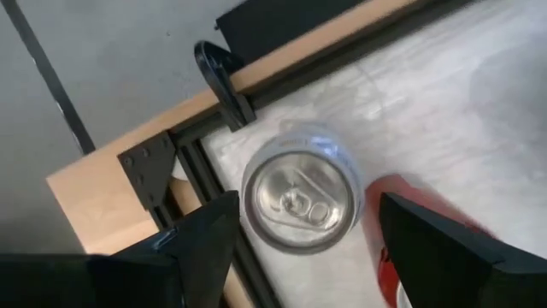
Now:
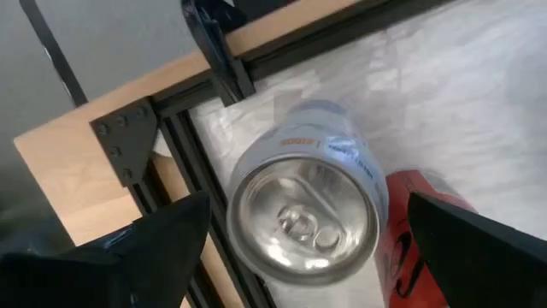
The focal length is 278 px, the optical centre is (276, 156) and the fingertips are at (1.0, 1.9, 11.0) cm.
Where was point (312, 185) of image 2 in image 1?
[304, 173]
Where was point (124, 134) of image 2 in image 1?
[147, 163]
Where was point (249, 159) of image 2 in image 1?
[256, 160]
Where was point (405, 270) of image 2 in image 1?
[384, 244]
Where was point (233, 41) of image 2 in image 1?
[236, 80]
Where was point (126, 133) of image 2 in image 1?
[148, 162]
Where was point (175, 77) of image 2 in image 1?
[189, 112]
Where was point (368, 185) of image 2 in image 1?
[344, 169]
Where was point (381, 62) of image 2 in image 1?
[361, 86]
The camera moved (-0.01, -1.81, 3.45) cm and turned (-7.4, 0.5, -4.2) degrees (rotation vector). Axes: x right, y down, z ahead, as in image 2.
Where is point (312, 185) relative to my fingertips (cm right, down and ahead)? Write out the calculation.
In image 1: (304, 173)
Lens distortion: small
Without the rotation = (304, 173) rotated by (7.4, -0.5, 4.2) degrees = (302, 139)
Shift in y = 139 - 185 = -46 px
Pixels from centre = 139 - 156 = -17 px
Depth = (focal length × move down - pixels from centre × move ahead) / shift = (278 × (-1.81) - (-17) × 3.45) / (-46) = (-503.18 - (-58.65)) / (-46) = -444.53 / (-46) = 9.7 cm
Right of the camera = (x - centre x) × depth / focal length = (312 - 276) × 9.7 / 278 = 1.3 cm
Down from the camera = (y - centre y) × depth / focal length = (185 - 156) × 9.7 / 278 = 1.0 cm
From the fingertips = (right, down, depth) - fingertips = (1.3, 1.0, 9.7) - (1.0, 1.9, 11.0) = (0.3, -0.9, -1.3) cm
Between the fingers? maybe
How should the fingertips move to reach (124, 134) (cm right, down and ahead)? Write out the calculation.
In image 1: (147, 163)
Lens distortion: small
Without the rotation = (147, 163) rotated by (7.4, -0.5, 4.2) degrees = (144, 117)
Shift in x = 144 - 124 = 20 px
Pixels from centre = 144 - 276 = -132 px
Depth = (focal length × move right - pixels from centre × move ahead) / shift = (278 × (-0.01) - (-132) × 3.45) / 20 = (-2.78 - (-455.4)) / 20 = 452.62 / 20 = 22.6 cm
Right of the camera = (x - centre x) × depth / focal length = (124 - 276) × 22.6 / 278 = -12.4 cm
Down from the camera = (y - centre y) × depth / focal length = (134 - 156) × 22.6 / 278 = -1.8 cm
From the fingertips = (right, down, depth) - fingertips = (-12.4, -1.8, 22.6) - (1.0, 1.9, 11.0) = (-13.4, -3.7, 11.6) cm
Between the fingers? no
